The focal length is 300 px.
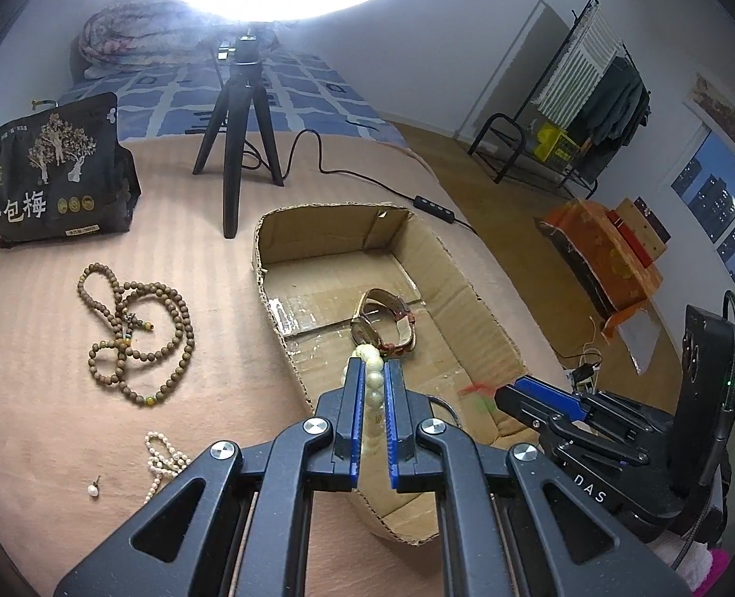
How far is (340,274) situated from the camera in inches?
11.39

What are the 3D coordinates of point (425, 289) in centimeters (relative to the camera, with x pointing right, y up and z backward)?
(5.9, 0.9, -30.4)

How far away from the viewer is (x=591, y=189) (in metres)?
2.133

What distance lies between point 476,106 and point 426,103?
1.315 ft

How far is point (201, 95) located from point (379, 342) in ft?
2.199

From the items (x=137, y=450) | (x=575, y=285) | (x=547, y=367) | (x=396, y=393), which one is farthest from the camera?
(x=575, y=285)

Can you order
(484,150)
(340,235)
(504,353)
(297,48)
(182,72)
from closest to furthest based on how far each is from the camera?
(504,353), (340,235), (182,72), (297,48), (484,150)

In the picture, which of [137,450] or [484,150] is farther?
[484,150]

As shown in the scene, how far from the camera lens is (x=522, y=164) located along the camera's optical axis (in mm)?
2021

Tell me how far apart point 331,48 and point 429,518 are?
1676mm

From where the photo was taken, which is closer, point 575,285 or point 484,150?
point 575,285

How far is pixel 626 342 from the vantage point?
1153 millimetres

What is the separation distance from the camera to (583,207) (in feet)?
3.866

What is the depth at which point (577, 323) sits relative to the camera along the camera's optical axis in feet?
3.389

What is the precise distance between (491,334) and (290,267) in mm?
193

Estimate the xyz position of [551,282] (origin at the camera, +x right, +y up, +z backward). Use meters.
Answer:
(0.803, 0.065, -1.132)

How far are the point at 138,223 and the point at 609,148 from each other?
2.637m

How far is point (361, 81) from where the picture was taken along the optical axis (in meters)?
1.309

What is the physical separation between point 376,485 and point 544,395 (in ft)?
0.438

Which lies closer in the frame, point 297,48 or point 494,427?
point 494,427

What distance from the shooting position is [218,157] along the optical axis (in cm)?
34.6

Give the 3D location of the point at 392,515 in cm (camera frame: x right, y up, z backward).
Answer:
(1.8, -15.6, -17.3)

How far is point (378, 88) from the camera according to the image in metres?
1.379
